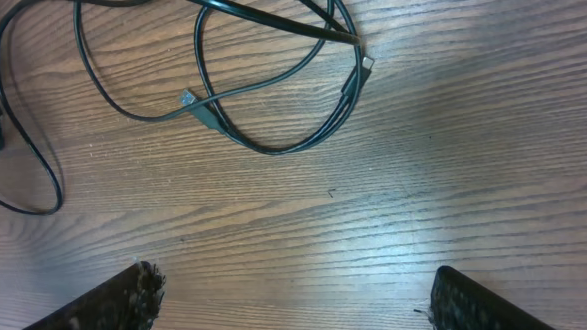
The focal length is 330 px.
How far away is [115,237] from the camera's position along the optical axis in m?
0.384

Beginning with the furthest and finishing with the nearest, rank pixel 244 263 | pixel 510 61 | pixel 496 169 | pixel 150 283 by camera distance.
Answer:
pixel 244 263
pixel 496 169
pixel 510 61
pixel 150 283

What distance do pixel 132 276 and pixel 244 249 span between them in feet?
0.819

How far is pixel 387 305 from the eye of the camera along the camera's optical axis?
292mm

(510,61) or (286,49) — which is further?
(286,49)

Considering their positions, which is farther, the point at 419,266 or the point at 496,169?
the point at 419,266

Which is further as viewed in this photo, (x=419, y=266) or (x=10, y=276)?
(x=10, y=276)

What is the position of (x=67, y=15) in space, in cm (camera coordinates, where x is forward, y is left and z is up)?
(29.3, 20.4, 13.5)

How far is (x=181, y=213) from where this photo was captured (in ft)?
1.099

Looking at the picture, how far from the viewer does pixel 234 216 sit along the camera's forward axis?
0.314 m

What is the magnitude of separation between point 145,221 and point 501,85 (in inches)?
13.82

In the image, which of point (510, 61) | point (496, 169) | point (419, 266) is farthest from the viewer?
point (419, 266)

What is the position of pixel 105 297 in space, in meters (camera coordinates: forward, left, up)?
(0.070, 0.040, -0.028)

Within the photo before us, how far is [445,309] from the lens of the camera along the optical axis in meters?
0.089

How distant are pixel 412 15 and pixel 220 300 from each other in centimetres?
33.4

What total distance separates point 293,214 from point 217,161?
0.084m

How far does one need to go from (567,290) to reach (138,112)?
15.10 inches

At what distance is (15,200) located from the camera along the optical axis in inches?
16.67

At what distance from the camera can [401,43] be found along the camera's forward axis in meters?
0.213

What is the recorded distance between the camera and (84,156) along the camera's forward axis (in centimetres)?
35.2

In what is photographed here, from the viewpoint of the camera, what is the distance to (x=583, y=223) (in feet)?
0.706

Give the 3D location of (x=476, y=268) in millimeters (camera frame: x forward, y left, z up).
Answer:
(252, -144, -82)

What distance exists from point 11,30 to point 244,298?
14.06 inches
